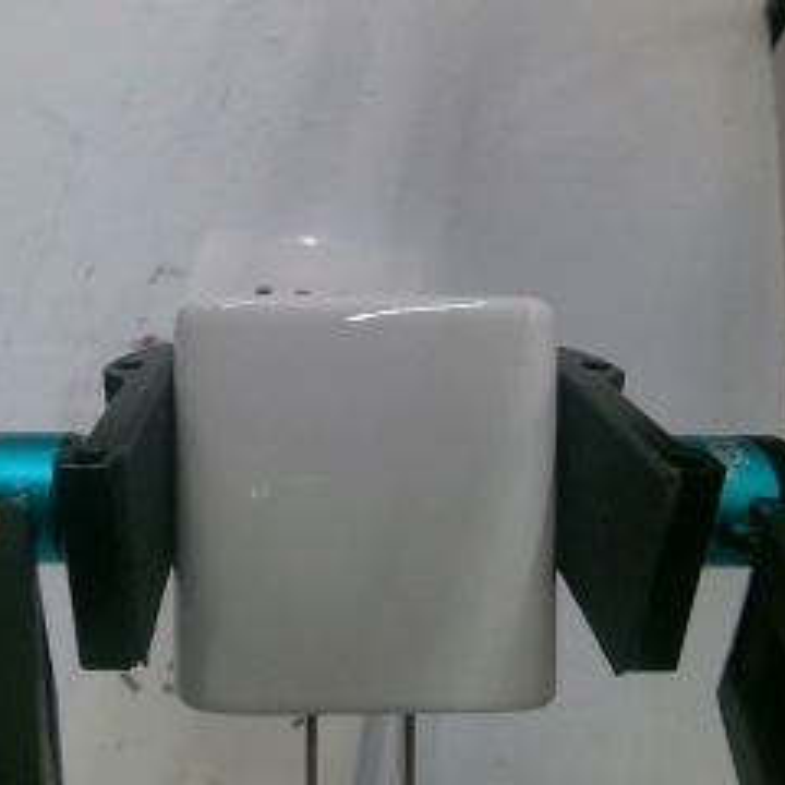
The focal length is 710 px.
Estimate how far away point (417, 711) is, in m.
0.088
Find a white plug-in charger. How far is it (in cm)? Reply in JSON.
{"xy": [361, 498], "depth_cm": 8.8}
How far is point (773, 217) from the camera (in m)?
0.279
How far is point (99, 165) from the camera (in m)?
0.333
